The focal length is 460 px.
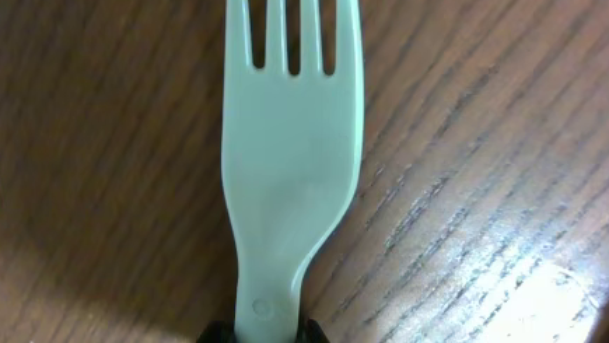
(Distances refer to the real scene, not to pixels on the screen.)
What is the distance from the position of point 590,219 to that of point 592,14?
3.6 cm

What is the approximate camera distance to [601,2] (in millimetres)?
79

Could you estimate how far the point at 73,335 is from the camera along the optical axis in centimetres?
9.9

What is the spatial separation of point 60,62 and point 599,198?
4.05 inches

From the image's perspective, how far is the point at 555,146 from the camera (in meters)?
0.085

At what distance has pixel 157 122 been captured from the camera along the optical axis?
0.280 ft

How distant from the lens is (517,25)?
80mm

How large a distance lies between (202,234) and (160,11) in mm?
43

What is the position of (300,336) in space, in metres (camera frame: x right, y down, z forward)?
(-0.001, 0.031, 0.083)

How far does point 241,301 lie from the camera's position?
90 mm

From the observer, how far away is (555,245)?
89 millimetres

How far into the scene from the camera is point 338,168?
3.28 inches

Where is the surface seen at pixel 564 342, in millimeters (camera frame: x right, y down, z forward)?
(52, 34, 95)

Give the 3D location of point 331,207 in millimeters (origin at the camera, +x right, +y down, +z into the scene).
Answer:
(5, 7, 85)

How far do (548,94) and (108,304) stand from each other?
96 millimetres

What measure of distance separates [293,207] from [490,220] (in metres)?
0.037

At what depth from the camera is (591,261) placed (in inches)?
3.54
